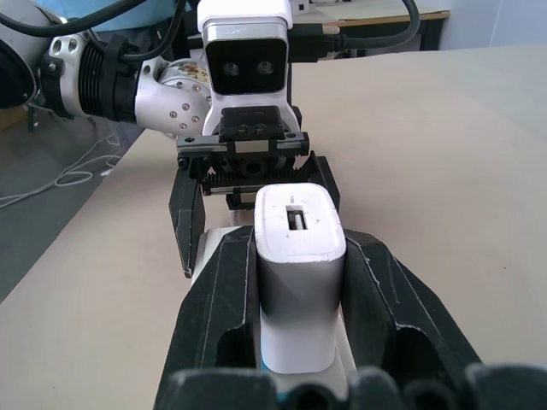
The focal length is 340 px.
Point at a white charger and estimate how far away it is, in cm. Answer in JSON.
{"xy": [299, 232], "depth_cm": 8.5}
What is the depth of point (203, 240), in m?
0.162
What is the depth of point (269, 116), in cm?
18.1
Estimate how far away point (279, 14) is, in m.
0.156
